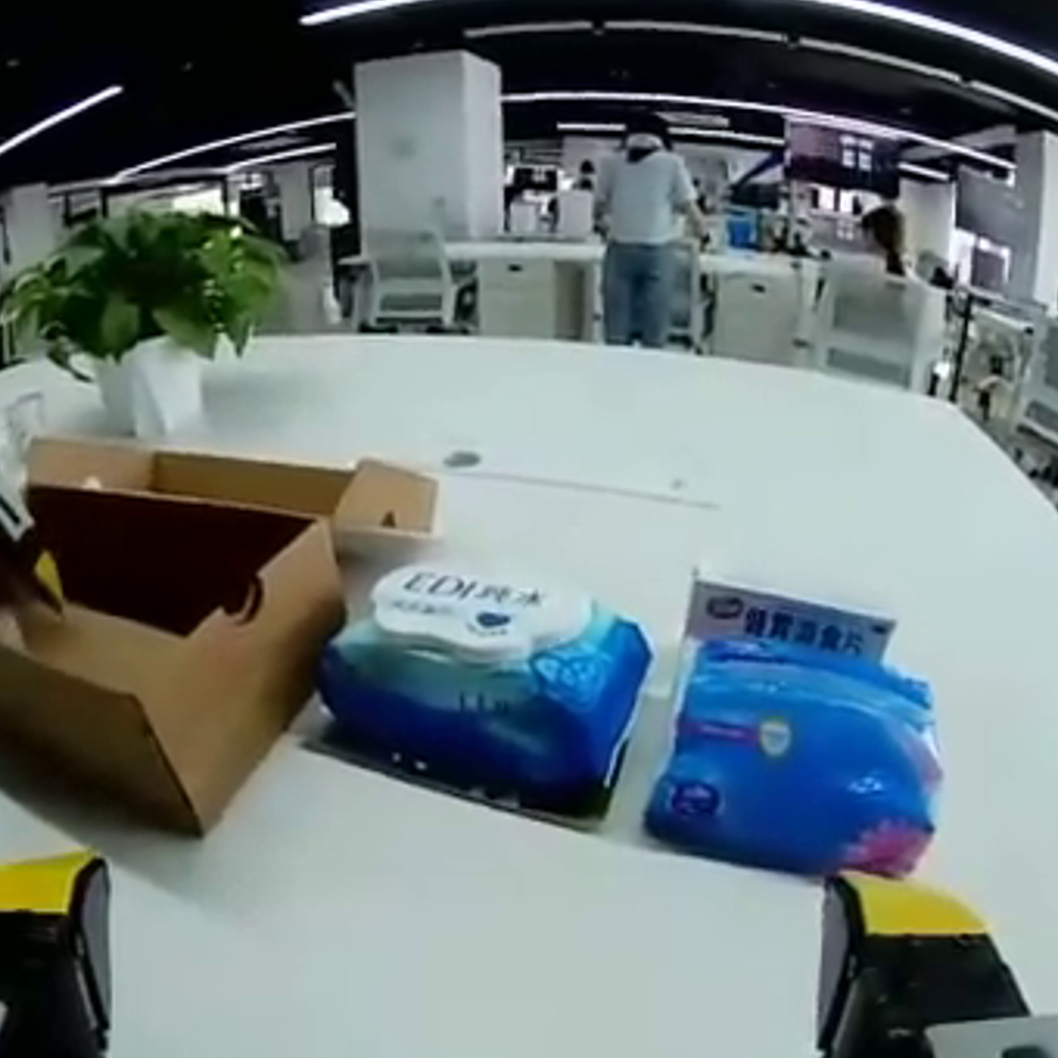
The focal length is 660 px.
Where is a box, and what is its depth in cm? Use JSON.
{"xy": [163, 686], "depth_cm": 23.7}
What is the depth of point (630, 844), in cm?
26.5
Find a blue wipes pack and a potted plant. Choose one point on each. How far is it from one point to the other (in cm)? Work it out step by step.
Blue wipes pack: at (493, 686), depth ~ 28.2 cm
Potted plant: at (141, 297), depth ~ 66.6 cm
Offset across the image ~ 55.1 cm
Depth offset = 66.6 - 28.2 = 38.4 cm
Distance = sqrt(offset across the image**2 + depth offset**2) = sqrt(55.1**2 + 38.4**2) = 67.2 cm
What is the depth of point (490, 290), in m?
3.096
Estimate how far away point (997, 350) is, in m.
2.723
